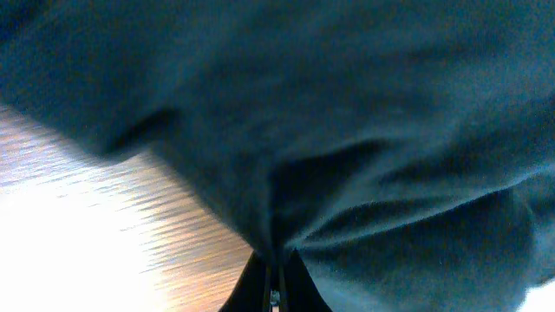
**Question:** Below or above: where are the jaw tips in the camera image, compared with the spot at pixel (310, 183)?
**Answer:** below

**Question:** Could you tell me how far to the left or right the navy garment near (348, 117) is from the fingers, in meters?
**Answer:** right by 0.023 meters

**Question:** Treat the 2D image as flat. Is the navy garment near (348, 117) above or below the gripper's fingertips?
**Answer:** above

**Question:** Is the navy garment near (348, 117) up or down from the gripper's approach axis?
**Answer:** up

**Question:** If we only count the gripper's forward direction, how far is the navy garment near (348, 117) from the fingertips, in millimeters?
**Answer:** ~14 millimeters

